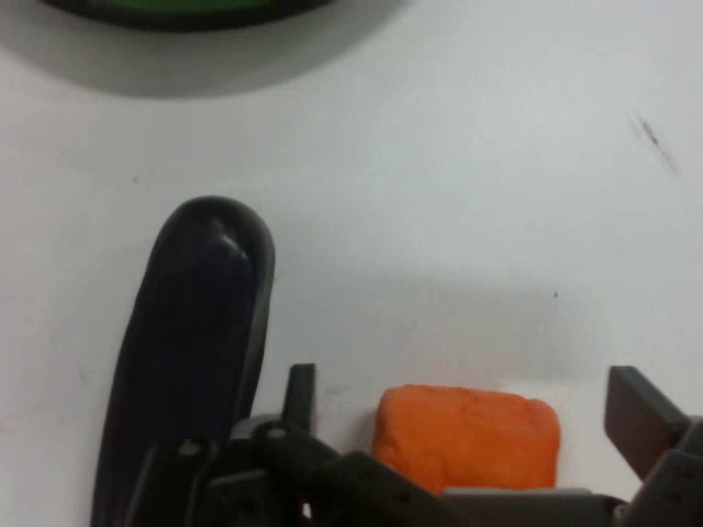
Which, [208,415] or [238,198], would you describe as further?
[238,198]

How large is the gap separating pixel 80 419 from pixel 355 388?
93mm

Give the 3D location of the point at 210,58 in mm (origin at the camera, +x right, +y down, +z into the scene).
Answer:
(-52, -75, 245)

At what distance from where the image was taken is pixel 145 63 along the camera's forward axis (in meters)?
0.244

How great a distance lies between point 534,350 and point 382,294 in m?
0.056

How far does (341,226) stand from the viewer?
0.780 ft

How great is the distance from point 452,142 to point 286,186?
0.205 feet

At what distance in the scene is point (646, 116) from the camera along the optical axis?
245mm

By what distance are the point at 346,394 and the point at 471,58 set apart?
0.430ft

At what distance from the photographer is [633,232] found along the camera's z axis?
0.239 meters

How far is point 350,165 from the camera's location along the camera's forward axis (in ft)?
0.790

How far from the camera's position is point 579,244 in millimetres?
238

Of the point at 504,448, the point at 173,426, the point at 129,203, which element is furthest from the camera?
the point at 129,203

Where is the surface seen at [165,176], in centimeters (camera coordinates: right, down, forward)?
(-6.7, -3.1, 23.9)

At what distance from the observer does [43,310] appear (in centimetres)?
23.2

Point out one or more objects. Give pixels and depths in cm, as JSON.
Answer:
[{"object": "dark eggplant", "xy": [189, 351], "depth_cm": 21.1}, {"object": "orange block", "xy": [467, 436], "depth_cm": 18.7}]

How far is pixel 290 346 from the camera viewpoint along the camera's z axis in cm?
23.1

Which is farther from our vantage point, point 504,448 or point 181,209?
point 181,209
